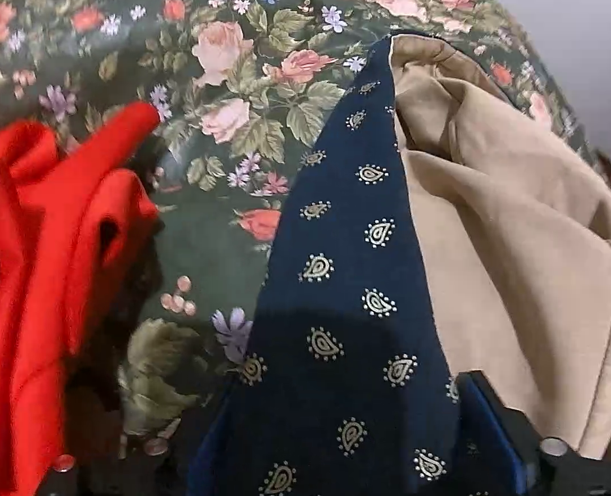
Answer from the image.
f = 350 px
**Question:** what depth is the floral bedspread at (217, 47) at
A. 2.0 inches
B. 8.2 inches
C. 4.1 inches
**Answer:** B. 8.2 inches

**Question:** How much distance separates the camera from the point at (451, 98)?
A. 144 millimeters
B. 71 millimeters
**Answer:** A. 144 millimeters

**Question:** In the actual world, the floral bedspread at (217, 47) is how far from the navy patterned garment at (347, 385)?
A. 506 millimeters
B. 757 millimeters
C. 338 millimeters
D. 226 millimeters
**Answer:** D. 226 millimeters

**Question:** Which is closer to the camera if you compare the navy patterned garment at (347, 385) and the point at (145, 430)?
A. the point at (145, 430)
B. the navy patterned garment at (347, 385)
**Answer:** B. the navy patterned garment at (347, 385)

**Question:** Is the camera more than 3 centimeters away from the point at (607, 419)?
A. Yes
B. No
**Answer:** A. Yes

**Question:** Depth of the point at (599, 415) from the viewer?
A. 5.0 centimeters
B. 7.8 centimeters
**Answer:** B. 7.8 centimeters

